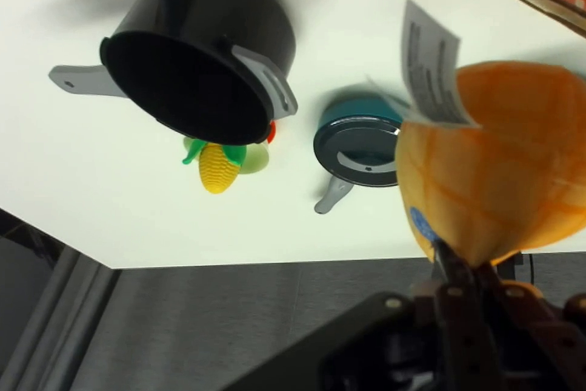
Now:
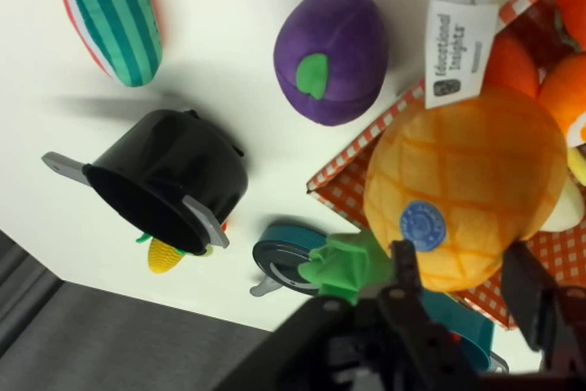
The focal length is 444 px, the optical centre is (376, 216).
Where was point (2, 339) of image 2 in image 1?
[73, 355]
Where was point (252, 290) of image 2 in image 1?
[317, 207]
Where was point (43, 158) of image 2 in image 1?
[51, 74]
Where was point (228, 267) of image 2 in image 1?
[284, 188]
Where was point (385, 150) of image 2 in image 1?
out of view
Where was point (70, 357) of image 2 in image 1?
[143, 355]
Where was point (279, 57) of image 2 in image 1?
out of view
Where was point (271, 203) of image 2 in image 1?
[324, 74]
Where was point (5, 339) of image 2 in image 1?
[76, 354]
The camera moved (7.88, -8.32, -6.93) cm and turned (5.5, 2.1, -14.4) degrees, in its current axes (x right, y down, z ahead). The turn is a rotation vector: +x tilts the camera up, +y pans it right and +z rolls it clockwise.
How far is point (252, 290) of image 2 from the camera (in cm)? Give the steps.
Same point in image 1: (317, 207)
Lens distortion: small
Without the rotation = (317, 207) rotated by (-5.5, -2.1, 14.4) degrees = (299, 233)
Parallax in y = 233 - 290 = -57 px
Pixels from centre = 233 - 216 = 17 px
Depth = (focal length · move down - pixels from centre · move ahead) / parallax = (444 · (-8.32) - 17 · (-6.93)) / (-57) = (-3694.08 - (-117.81)) / (-57) = -3576.27 / (-57) = 62.7 cm
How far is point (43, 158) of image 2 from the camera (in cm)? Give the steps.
Same point in image 1: (51, 74)
Lens distortion: small
Without the rotation = (51, 74) rotated by (-5.5, -2.1, 14.4) degrees = (78, 39)
Parallax in y = 39 - 158 = -119 px
Pixels from centre = 39 - 216 = -177 px
Depth = (focal length · move down - pixels from centre · move ahead) / parallax = (444 · (-8.32) - (-177) · (-6.93)) / (-119) = (-3694.08 - 1226.61) / (-119) = -4920.69 / (-119) = 41.4 cm
